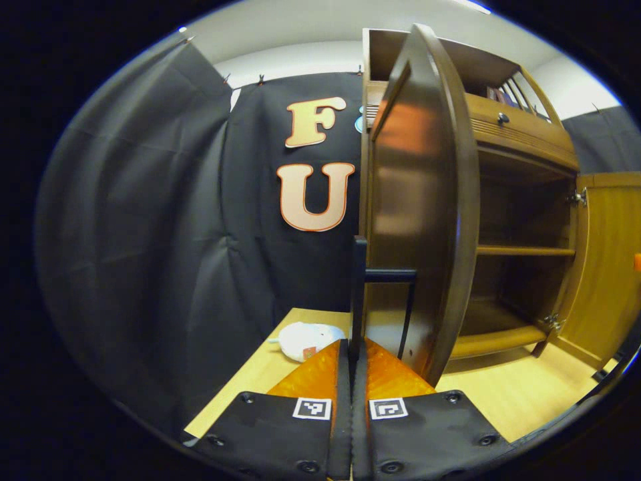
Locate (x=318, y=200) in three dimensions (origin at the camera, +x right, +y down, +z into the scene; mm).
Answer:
(-9, -183, 853)

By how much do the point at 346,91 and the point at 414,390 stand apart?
1.175m

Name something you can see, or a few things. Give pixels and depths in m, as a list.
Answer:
- white plush toy [308, 337]: 0.513 m

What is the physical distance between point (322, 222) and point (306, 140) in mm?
424

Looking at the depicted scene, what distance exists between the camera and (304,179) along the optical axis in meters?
0.856

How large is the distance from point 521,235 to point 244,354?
52.65 inches

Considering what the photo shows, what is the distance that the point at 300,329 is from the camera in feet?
1.757

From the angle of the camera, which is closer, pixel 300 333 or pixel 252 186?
pixel 300 333

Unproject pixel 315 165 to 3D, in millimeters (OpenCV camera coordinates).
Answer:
(-29, -356, 846)

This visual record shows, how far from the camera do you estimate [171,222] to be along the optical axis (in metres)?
0.669

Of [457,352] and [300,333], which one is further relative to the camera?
[300,333]

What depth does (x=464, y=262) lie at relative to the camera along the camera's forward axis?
0.080 meters

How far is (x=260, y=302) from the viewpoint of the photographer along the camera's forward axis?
972 millimetres

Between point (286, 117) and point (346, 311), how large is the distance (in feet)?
3.539

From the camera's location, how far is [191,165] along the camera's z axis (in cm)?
73.7

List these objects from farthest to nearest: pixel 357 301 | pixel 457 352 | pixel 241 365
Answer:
pixel 241 365, pixel 457 352, pixel 357 301

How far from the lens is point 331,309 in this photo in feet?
3.003

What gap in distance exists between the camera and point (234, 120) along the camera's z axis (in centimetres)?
91.3
